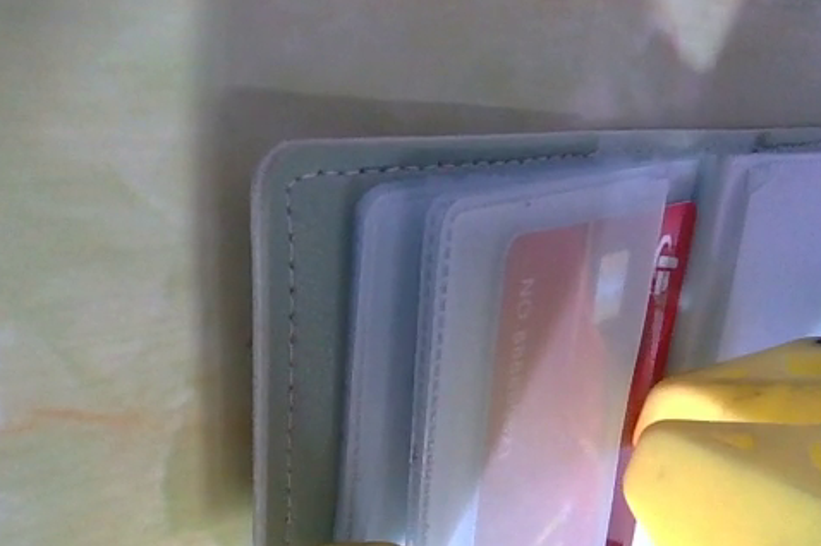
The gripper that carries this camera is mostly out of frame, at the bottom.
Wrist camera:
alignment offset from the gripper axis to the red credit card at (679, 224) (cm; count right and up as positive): [5.5, 3.1]
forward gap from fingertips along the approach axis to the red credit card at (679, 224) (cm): 4.3
